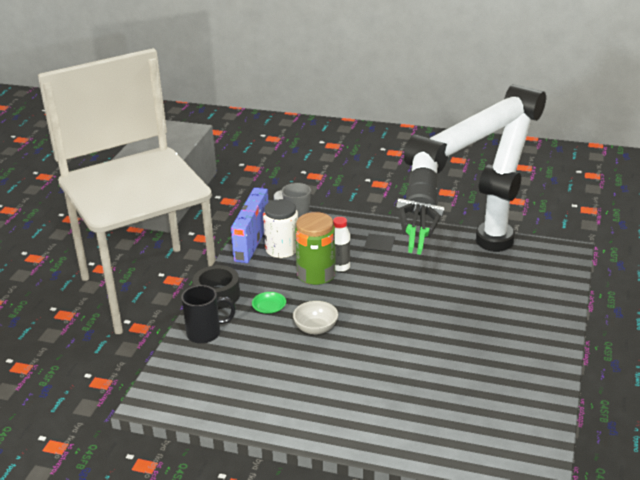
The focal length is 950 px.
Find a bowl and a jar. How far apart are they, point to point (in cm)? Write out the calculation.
Bowl: at (269, 302), depth: about 211.8 cm
Jar: at (280, 228), depth: about 221.6 cm
Difference in the image plane: about 16.7 cm
Depth difference = 221.6 - 211.8 = 9.8 cm
Total distance = sqrt(difference in the image plane^2 + depth difference^2) = sqrt(16.7^2 + 9.8^2) = 19.4 cm
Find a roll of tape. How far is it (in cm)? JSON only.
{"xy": [220, 279], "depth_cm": 217.2}
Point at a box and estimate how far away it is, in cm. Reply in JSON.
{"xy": [249, 226], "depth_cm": 223.1}
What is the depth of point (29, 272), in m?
3.727
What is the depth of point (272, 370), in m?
1.934
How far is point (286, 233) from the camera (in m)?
2.227
